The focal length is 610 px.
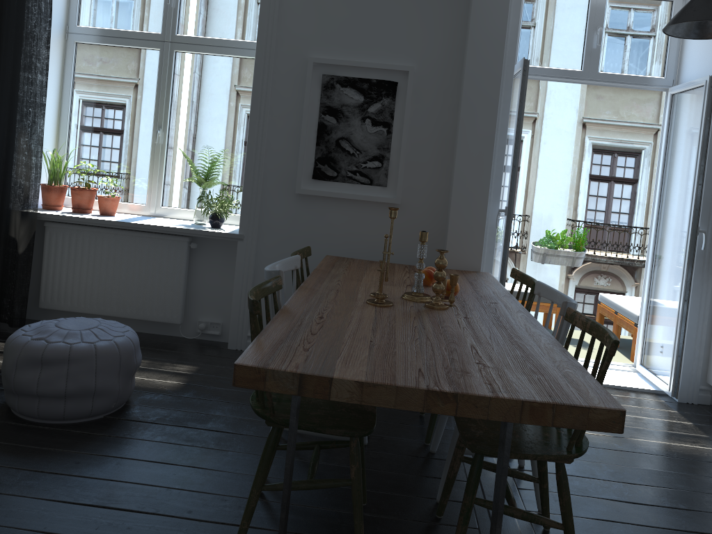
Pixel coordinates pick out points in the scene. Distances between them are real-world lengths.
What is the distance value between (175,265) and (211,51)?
159cm

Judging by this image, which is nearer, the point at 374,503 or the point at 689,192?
the point at 374,503

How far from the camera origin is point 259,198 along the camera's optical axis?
13.1 feet

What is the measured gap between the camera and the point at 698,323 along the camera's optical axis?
3.94 m

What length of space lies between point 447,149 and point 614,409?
2547 mm

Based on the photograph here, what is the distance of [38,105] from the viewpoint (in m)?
3.88

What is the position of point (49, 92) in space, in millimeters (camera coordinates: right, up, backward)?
(-2226, 1261, -4336)

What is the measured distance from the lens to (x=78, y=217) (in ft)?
13.4

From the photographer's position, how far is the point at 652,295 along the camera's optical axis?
14.1 metres

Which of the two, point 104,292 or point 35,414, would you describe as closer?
point 35,414

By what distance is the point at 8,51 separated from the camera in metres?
3.83

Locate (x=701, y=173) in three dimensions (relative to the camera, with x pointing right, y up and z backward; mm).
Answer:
(2127, 574, -3725)

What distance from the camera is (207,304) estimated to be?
4263 millimetres

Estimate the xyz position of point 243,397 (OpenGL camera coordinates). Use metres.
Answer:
(-0.60, -0.69, -3.36)

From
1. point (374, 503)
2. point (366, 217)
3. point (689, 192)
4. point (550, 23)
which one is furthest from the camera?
point (550, 23)

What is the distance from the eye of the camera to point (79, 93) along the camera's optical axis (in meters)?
4.48

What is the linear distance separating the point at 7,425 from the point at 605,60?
2606 cm

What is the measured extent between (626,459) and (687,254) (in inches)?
56.7

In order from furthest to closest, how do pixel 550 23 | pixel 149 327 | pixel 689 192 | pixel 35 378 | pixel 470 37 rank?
1. pixel 550 23
2. pixel 689 192
3. pixel 149 327
4. pixel 470 37
5. pixel 35 378

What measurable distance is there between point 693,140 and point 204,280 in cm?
1304

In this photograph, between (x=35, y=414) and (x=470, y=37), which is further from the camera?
(x=470, y=37)

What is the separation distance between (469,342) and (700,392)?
2665 mm

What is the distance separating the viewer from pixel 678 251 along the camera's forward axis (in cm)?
1331
